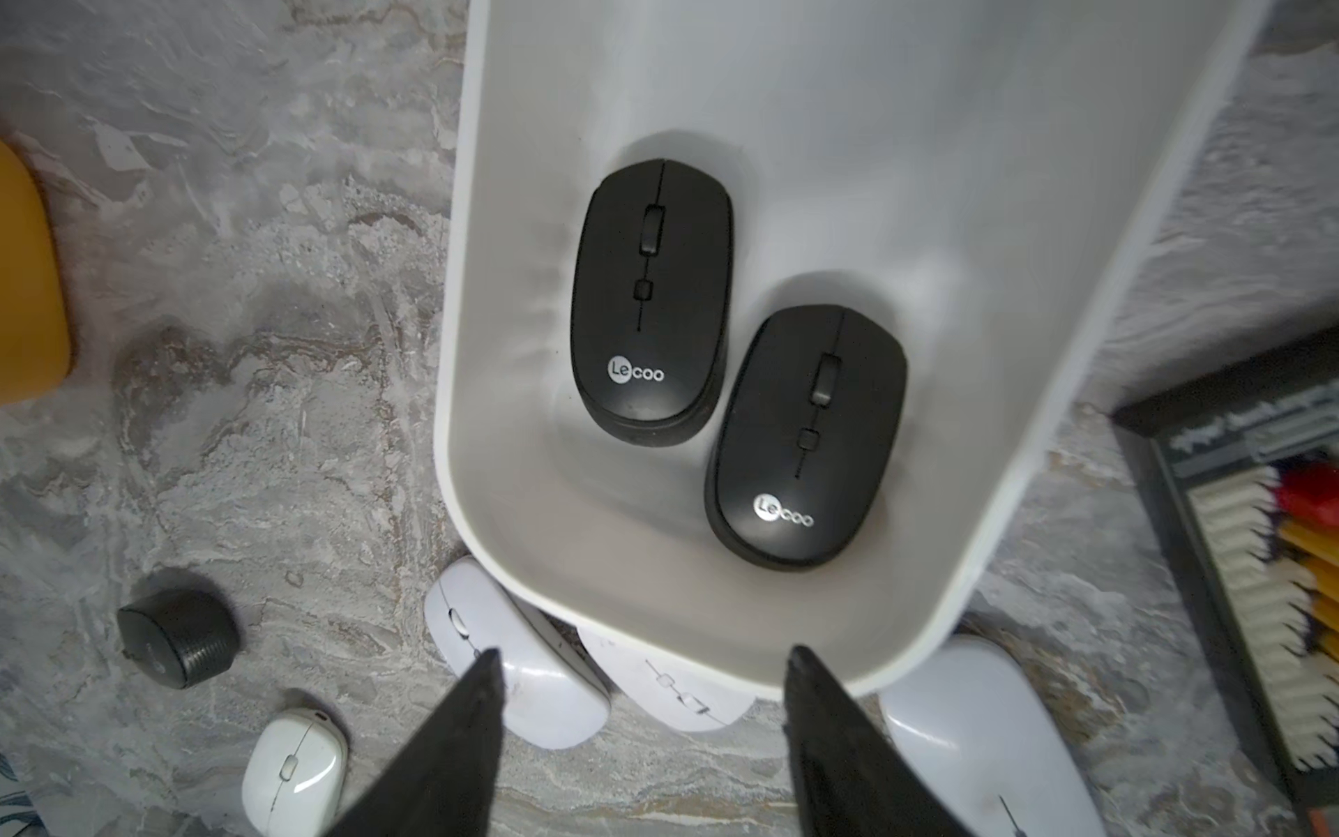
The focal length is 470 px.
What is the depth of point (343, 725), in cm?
30.6
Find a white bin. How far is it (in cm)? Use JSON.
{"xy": [950, 152], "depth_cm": 16.0}
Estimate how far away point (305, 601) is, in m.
0.286
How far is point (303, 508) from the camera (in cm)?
26.8
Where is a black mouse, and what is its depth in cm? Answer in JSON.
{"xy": [657, 234], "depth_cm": 16.3}
